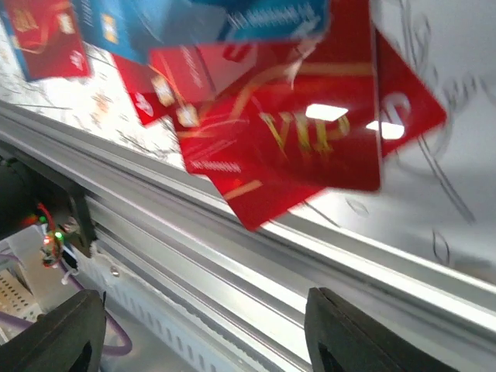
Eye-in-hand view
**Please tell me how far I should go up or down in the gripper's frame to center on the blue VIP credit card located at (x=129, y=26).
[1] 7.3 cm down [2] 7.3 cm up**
2

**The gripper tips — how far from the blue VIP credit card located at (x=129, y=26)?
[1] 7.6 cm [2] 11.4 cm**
2

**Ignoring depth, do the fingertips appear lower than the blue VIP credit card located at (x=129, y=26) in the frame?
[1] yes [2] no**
1

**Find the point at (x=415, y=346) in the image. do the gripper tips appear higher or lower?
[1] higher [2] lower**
1

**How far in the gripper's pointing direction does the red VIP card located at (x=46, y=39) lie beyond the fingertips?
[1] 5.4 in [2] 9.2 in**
1

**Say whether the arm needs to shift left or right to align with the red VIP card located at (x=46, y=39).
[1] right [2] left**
2

